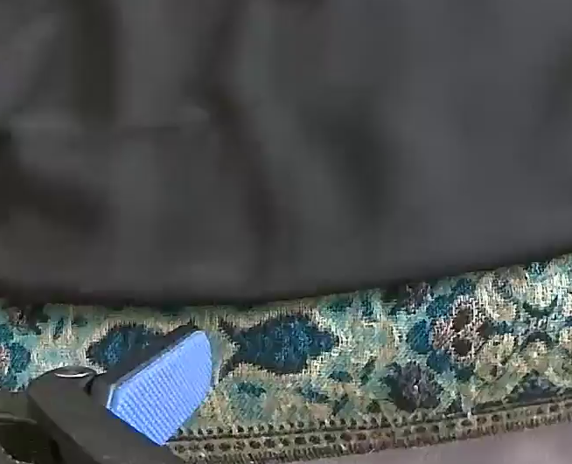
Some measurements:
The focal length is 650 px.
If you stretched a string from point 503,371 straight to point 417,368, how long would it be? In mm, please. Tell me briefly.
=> Around 28 millimetres, point to point.
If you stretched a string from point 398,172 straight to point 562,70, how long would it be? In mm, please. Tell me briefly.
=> Around 79 millimetres, point to point.
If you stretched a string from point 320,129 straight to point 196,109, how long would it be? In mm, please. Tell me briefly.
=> Around 51 millimetres, point to point.
